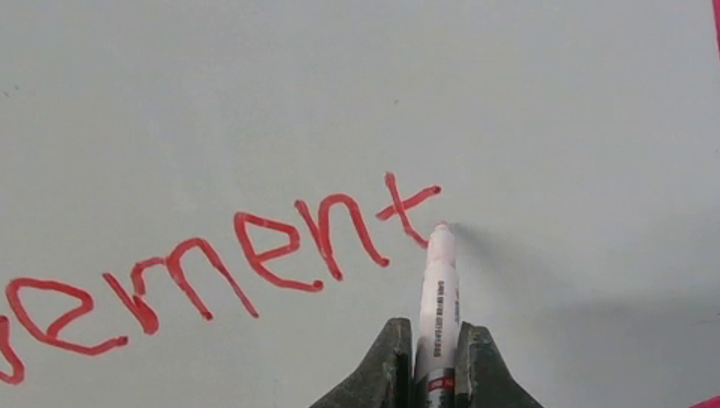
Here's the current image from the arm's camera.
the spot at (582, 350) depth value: 226 mm
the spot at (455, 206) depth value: 208 mm
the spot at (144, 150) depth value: 200 mm
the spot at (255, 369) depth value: 223 mm
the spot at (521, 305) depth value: 219 mm
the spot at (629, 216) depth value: 210 mm
